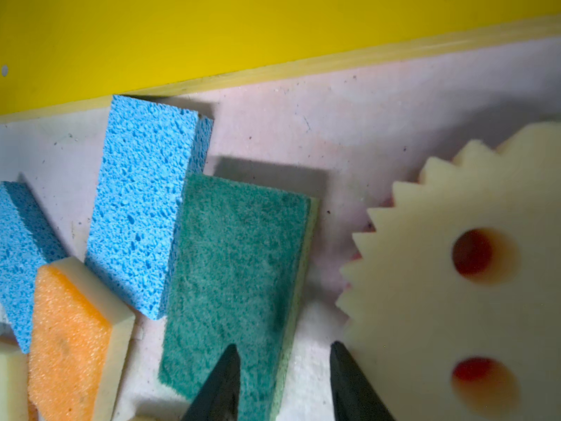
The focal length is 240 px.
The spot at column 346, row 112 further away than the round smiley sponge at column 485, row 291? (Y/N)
Y.

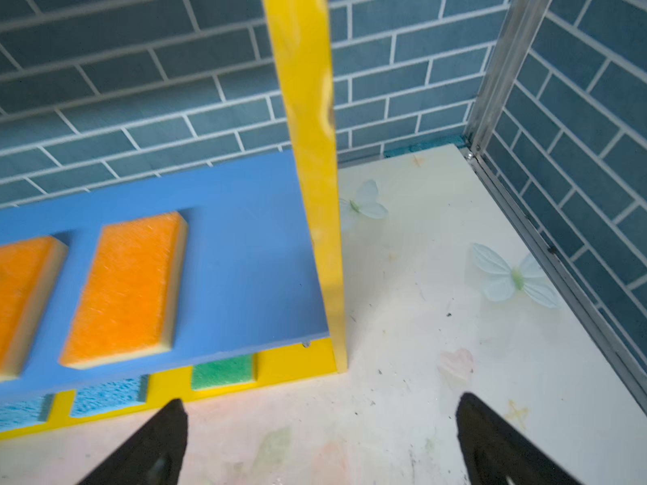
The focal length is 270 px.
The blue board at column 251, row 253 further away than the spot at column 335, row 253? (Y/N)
Y.

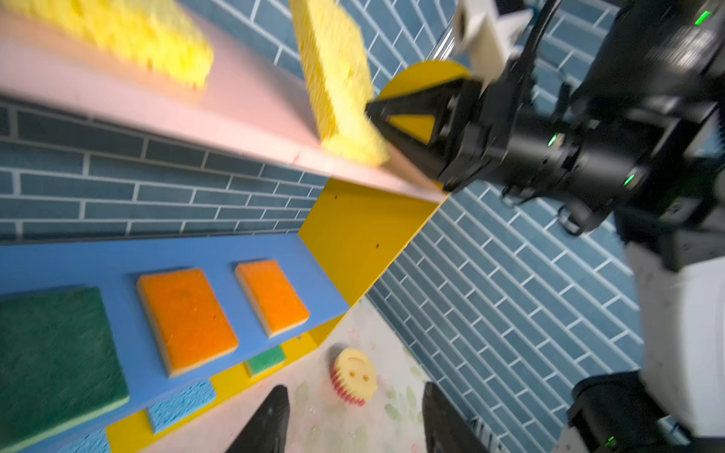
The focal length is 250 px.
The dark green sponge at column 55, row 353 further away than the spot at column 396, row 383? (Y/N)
N.

